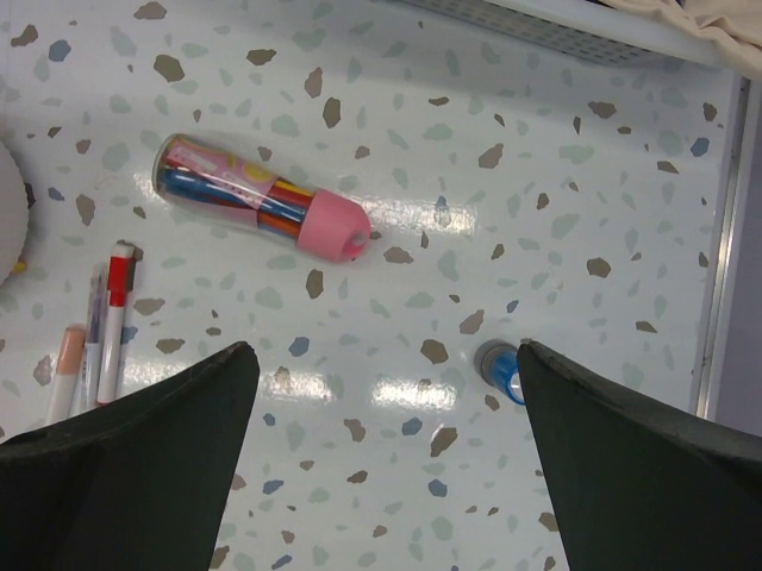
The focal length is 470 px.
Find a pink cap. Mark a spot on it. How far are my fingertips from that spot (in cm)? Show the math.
Where the fingertips would meet: at (385, 349), depth ≈ 14.9 cm
Pink cap: at (335, 232), depth ≈ 28.7 cm
Ahead = object depth − fingertip depth = 28.7 − 14.9 = 13.8 cm
Right of the fingertips ≈ -3.2 cm
Down from the fingertips ≈ -5.5 cm
Straight-line distance = √(ahead² + right² + down²) = √(13.8² + (-3.2)² + (-5.5)²) = 15.2 cm
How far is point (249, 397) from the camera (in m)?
0.140
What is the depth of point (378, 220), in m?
0.329
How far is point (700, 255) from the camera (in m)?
0.350
